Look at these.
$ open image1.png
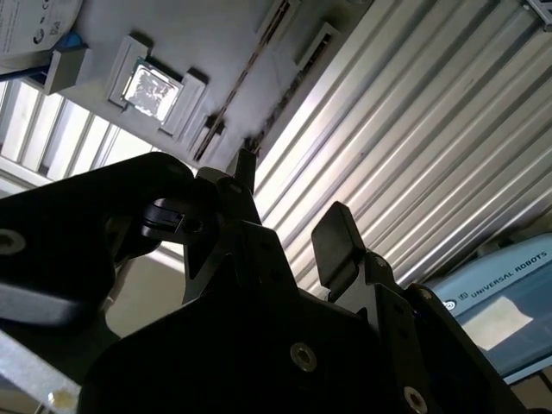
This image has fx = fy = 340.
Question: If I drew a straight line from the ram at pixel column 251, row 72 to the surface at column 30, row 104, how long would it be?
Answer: 19 cm

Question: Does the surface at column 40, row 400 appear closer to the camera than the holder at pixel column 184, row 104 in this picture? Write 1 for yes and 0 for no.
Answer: 1

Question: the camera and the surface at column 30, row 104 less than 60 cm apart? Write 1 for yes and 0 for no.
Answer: 1

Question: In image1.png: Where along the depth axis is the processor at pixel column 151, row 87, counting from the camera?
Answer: 26 cm

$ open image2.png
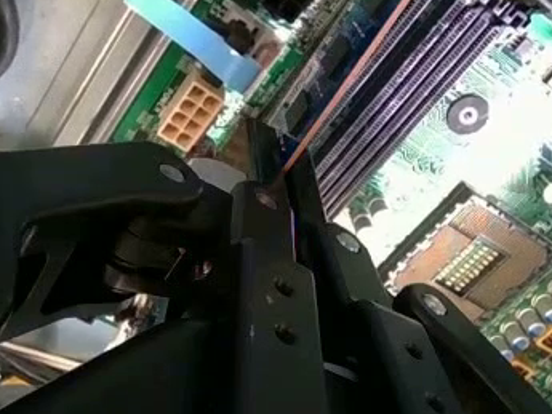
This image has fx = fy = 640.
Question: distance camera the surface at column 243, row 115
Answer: 18 cm

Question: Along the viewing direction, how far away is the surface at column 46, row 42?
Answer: 18 cm

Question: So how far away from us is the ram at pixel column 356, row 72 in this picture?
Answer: 16 cm

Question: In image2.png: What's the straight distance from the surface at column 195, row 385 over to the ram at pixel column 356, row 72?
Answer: 10 cm

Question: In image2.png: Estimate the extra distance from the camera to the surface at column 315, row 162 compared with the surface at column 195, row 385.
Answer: 10 cm

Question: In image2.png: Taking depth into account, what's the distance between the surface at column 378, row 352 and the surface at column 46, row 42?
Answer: 14 cm

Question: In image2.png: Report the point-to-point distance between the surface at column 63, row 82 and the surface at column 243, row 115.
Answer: 6 cm

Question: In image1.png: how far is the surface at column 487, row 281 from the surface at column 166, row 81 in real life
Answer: 35 cm

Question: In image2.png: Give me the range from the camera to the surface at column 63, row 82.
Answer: 18 cm

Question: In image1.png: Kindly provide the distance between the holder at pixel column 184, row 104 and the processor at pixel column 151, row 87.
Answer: 3 cm

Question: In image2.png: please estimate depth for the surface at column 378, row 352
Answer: 9 cm

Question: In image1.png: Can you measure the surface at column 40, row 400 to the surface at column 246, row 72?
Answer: 25 cm

